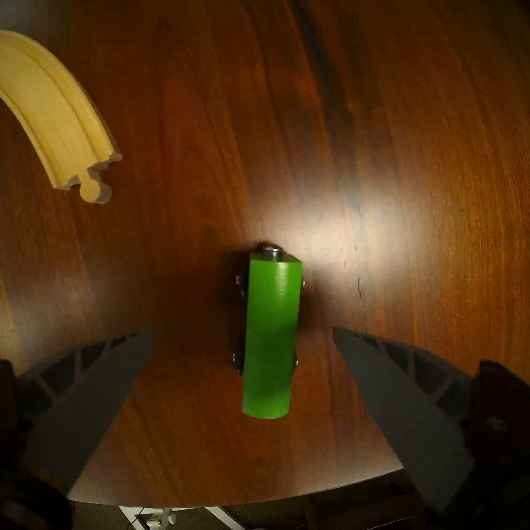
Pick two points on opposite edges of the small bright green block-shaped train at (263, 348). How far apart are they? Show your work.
Real span ~ 7.8 cm
Edges: (258, 418), (272, 244)
Apparent span = sqrt((272 - 258)**2 + (418 - 244)**2) = 175 px
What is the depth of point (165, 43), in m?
0.12
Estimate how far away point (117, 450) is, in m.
0.16
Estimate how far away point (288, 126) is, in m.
0.13
